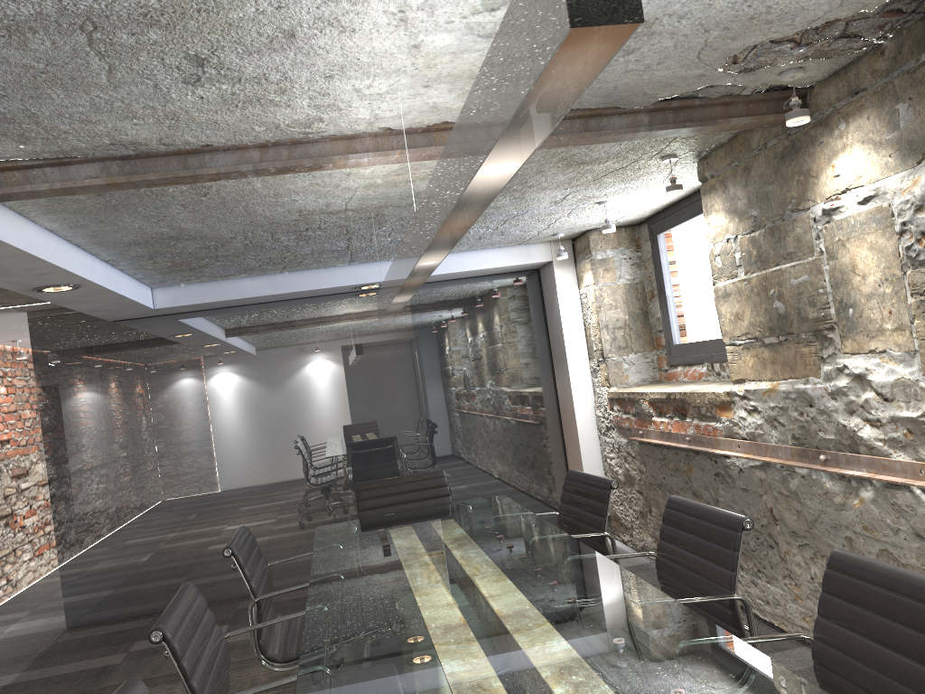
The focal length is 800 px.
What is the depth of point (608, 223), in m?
4.415
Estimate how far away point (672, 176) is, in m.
3.555
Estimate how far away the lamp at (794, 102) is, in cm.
263.8
